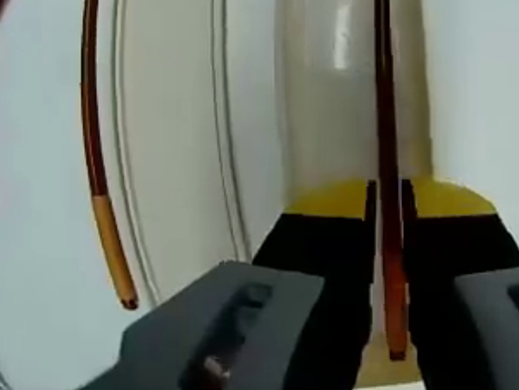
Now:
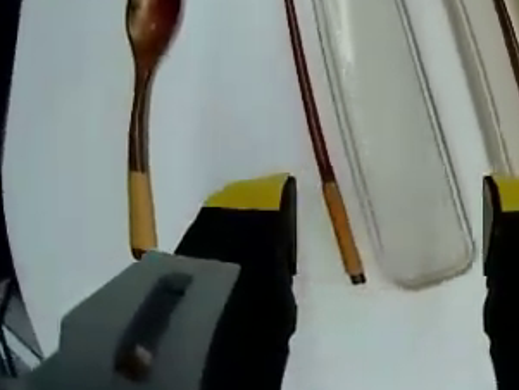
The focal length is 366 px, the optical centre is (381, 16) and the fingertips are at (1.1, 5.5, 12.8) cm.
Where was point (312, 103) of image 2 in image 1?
[94, 85]
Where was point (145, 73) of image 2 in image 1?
out of view
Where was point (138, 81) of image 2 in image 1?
out of view
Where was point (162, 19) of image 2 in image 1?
out of view
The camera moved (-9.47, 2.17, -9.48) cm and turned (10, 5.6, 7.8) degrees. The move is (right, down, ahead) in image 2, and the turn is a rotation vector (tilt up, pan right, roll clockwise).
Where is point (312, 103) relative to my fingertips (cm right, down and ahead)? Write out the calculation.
Same point in image 1: (94, 85)
Lens distortion: too large to triangulate
Estimated depth ≈ 19.7 cm
Right of the camera = (x - centre x) × depth / focal length = (312 - 381) × 19.7 / 366 = -3.7 cm
Down from the camera = (y - centre y) × depth / focal length = (103 - 16) × 19.7 / 366 = 4.7 cm
Offset = (right, down, depth) - fingertips = (-3.7, 4.7, 19.7) - (1.1, 5.5, 12.8) = (-4.8, -0.8, 6.9) cm
Between the fingers? no
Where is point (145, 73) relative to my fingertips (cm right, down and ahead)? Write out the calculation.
Same point in image 1: out of view, so can't triangulate
Estimated depth ≈ 18.0 cm
Right of the camera ≈ -13.8 cm
Down from the camera ≈ 3.3 cm
Offset = (right, down, depth) - fingertips = (-13.8, 3.3, 18.0) - (1.1, 5.5, 12.8) = (-14.9, -2.2, 5.2) cm
Between the fingers? no
